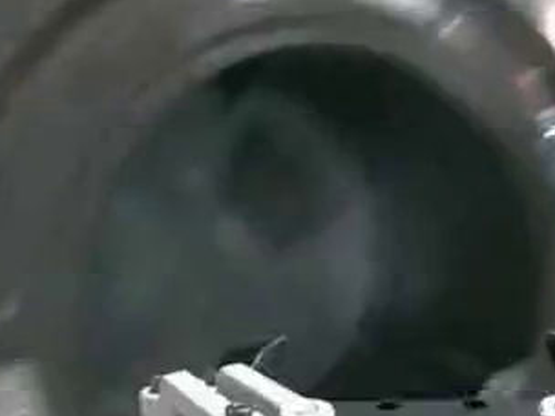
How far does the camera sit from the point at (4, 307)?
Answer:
41.7 cm
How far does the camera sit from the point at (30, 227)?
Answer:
41.8 cm
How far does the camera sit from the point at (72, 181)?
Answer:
42.3 cm
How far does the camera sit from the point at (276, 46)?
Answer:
44.8 cm
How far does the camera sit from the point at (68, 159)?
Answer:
42.0 cm
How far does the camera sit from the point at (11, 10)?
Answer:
40.3 cm
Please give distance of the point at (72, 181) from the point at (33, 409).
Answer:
14.8 cm
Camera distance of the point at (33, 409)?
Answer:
42.1 cm
